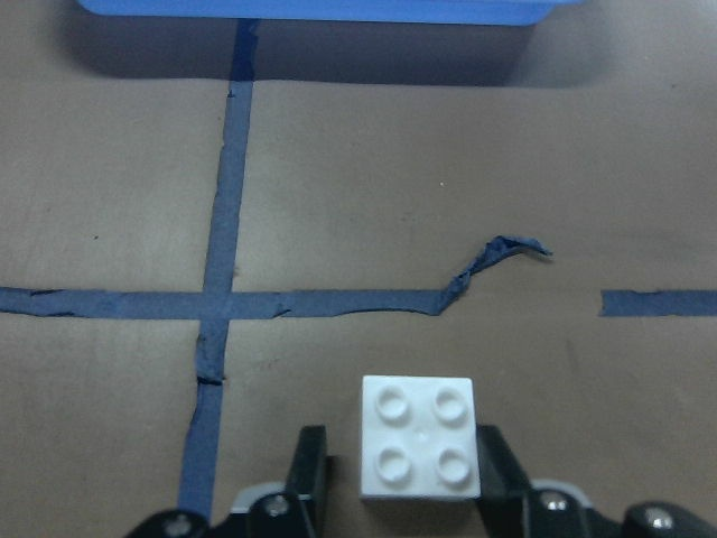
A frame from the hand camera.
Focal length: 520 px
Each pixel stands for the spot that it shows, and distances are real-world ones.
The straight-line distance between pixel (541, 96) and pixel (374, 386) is 15.5 centimeters.
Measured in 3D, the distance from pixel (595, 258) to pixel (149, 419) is 16.4 centimeters.
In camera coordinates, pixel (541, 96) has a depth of 22.9 centimeters.
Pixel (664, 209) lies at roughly 20.5 centimeters from the camera.
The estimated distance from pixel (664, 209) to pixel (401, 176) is 10.5 centimeters.
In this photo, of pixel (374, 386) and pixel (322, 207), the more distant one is pixel (322, 207).
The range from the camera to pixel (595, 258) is 19.4 centimeters.
